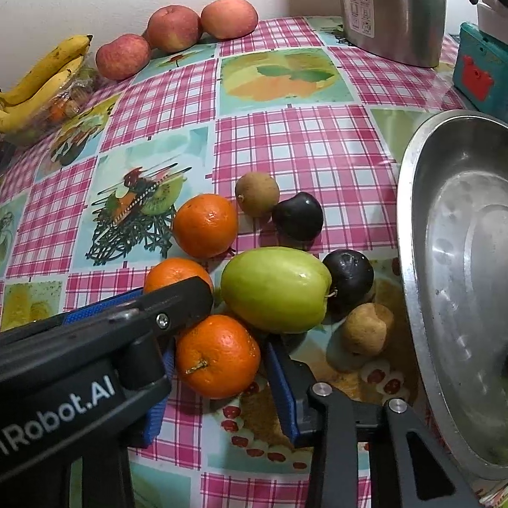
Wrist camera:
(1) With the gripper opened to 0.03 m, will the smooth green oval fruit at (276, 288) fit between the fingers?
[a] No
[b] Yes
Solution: [a]
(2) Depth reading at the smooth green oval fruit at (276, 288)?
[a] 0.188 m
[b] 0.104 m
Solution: [b]
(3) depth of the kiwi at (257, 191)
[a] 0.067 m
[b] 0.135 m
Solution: [b]
